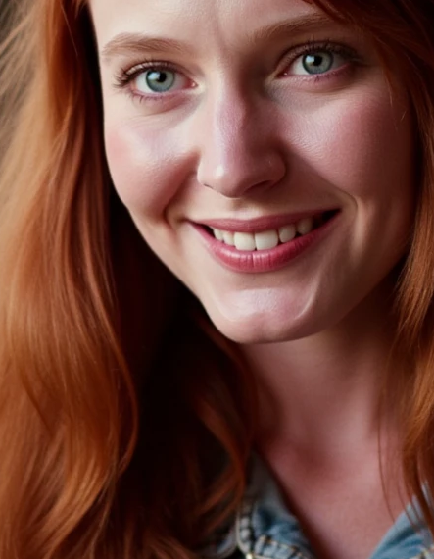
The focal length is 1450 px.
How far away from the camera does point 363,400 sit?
123 centimetres

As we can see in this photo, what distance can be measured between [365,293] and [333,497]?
0.21 meters

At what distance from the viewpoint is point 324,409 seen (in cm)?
124

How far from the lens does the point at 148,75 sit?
3.60 feet

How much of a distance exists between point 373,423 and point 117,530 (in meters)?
0.23

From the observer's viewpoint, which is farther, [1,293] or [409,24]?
[1,293]

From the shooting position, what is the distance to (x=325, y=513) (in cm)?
124

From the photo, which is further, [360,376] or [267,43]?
[360,376]

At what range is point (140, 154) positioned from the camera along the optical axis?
1.11 metres

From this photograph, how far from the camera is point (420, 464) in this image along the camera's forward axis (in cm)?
118

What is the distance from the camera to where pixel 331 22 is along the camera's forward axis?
1.04 meters

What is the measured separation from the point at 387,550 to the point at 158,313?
285 mm

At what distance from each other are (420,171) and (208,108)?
18 centimetres

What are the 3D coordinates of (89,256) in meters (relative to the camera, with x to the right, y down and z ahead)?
(-0.11, -0.02, 1.23)

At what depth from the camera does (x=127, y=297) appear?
1.26 metres

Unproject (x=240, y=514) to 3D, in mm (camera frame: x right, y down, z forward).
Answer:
(20, 195, 1227)

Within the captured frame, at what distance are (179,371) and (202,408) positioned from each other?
5cm

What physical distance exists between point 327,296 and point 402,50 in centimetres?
19

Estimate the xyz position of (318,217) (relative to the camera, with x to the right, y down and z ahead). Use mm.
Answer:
(77, -47, 1094)

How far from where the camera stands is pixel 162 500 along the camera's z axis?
1.24m

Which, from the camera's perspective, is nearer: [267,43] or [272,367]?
[267,43]
